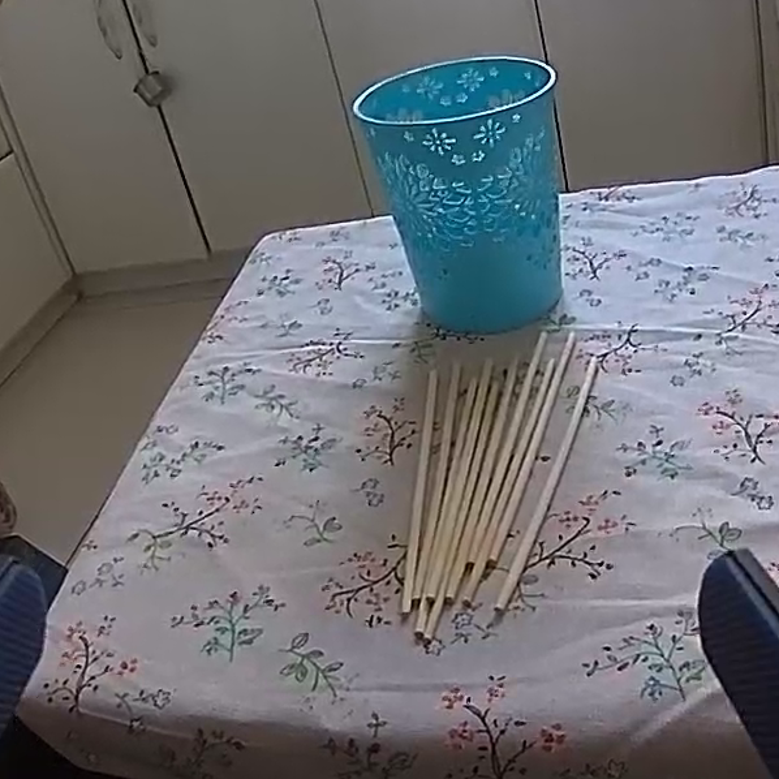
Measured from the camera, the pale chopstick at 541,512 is 0.380 metres away.
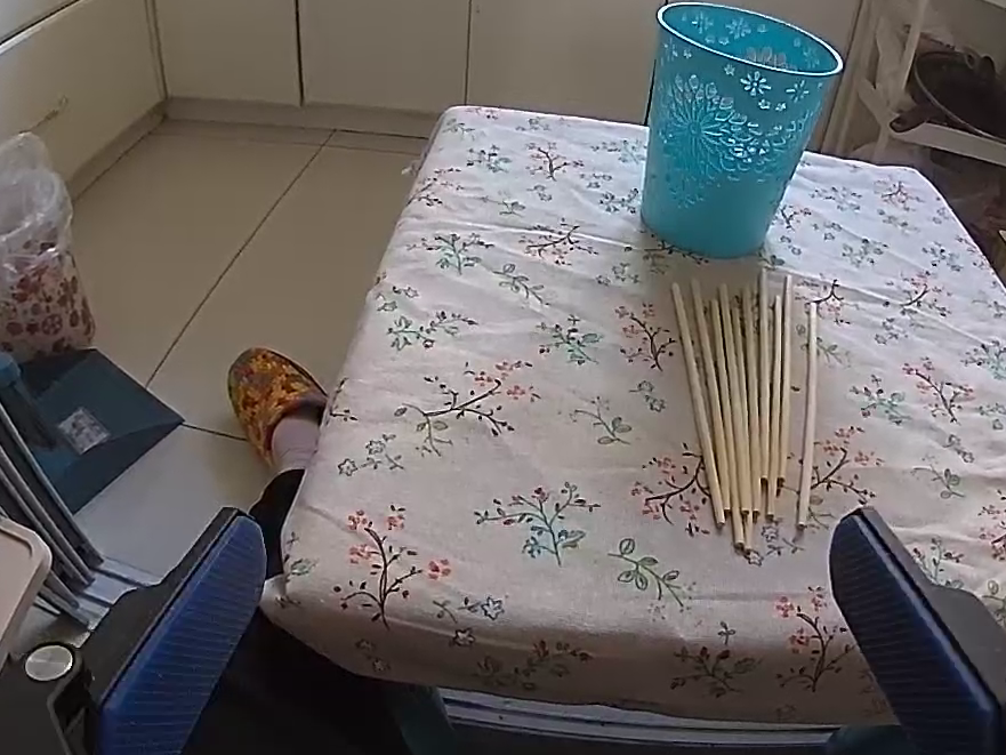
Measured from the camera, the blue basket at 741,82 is 0.404 metres away.
